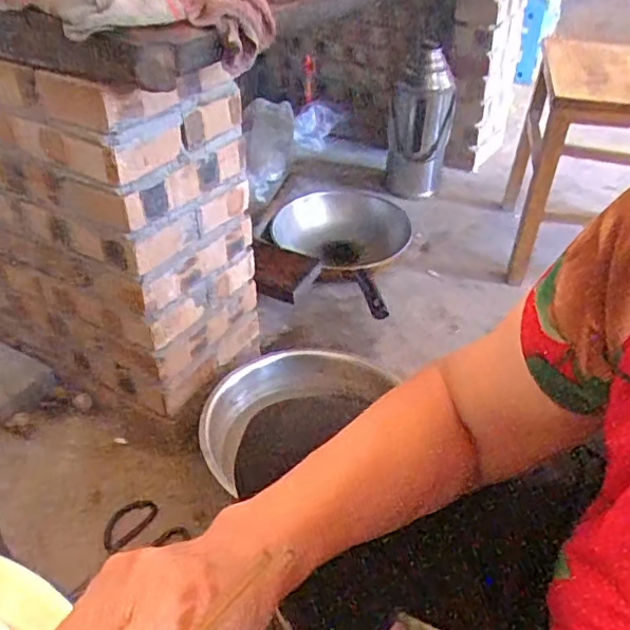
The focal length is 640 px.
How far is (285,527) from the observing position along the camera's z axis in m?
0.336

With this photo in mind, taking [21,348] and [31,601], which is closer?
[31,601]

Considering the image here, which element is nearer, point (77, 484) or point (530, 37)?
point (77, 484)

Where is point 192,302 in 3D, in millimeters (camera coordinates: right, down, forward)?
(-183, -18, 954)

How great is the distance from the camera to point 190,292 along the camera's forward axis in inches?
36.93

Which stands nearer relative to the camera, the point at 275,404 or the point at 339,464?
the point at 339,464

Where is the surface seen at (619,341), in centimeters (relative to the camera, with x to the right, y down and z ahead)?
(14.4, 1.3, 30.1)

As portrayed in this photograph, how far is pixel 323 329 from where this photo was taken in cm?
132.9

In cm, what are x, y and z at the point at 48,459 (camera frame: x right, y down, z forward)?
(-42.3, 22.9, 101.2)

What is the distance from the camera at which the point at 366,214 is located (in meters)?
1.601

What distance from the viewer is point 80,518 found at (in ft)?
2.980

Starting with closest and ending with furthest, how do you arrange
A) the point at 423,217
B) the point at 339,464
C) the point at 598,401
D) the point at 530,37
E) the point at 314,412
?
1. the point at 598,401
2. the point at 339,464
3. the point at 314,412
4. the point at 423,217
5. the point at 530,37

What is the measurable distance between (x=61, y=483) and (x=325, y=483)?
734 millimetres

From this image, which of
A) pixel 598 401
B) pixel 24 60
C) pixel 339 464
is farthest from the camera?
pixel 24 60

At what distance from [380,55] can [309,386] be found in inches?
59.74

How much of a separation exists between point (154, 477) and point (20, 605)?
2.137ft

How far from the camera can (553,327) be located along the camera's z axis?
0.332m

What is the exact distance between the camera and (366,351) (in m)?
1.165

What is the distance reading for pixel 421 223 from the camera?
155.0 cm

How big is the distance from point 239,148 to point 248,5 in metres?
0.262

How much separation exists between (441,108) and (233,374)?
93.7 centimetres

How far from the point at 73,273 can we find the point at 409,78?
1.044 metres

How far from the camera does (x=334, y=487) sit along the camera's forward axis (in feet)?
1.203
